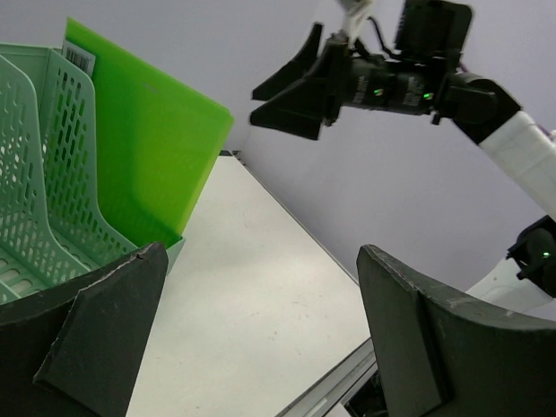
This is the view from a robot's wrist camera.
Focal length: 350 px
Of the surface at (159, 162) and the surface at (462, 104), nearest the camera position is the surface at (462, 104).
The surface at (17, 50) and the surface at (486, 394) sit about 53.6 cm from each other.
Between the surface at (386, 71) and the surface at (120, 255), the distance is 42.9 cm.
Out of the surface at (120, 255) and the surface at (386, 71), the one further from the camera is the surface at (120, 255).
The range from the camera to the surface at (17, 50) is 40.9 cm.
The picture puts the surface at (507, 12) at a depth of 71.3 cm.
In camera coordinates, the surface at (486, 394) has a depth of 6.3 cm.
